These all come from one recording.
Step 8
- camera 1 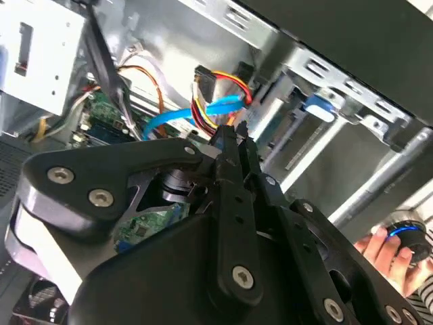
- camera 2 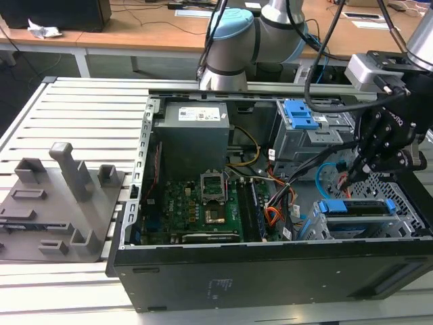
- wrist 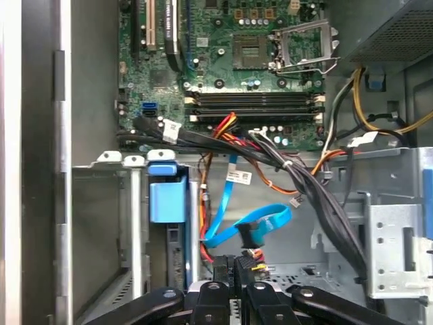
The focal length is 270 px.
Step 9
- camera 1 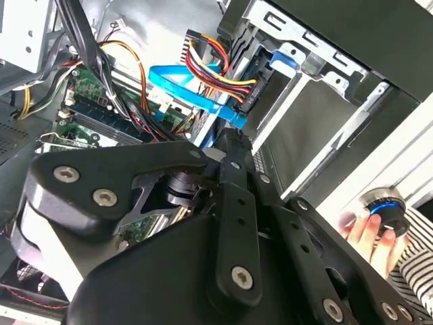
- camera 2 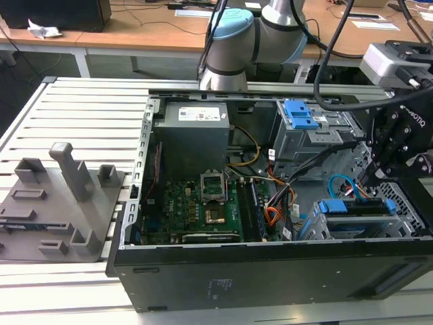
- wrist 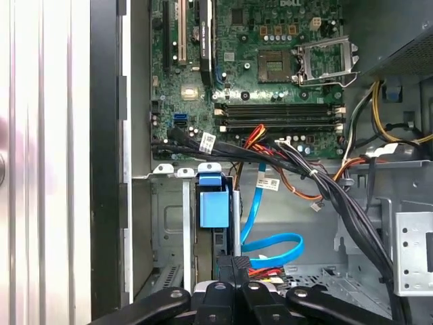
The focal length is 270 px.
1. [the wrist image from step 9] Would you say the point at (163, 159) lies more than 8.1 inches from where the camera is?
Yes
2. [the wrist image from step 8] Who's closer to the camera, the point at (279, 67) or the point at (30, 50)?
The point at (30, 50)
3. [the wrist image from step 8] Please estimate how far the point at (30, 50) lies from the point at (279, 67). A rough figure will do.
10 inches
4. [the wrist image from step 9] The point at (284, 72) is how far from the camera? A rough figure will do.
13 inches
